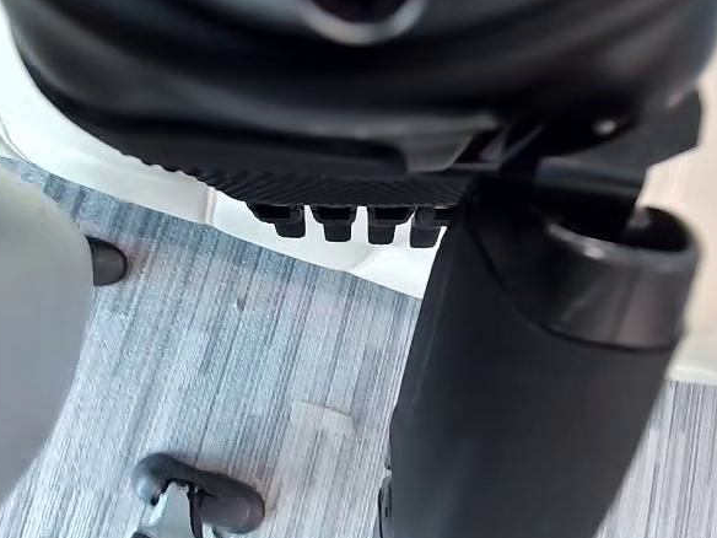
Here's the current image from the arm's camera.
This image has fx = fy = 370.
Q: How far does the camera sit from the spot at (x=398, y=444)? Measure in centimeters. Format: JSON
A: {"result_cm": 7.0}
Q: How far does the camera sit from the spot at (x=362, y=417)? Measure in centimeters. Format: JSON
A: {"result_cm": 61.1}
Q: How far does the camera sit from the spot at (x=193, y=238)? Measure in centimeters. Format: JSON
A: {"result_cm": 55.6}
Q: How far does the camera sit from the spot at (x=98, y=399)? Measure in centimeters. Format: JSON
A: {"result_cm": 50.3}
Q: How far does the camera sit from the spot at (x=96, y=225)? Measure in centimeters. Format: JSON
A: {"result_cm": 52.3}
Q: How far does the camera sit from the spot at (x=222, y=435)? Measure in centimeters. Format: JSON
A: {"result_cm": 54.2}
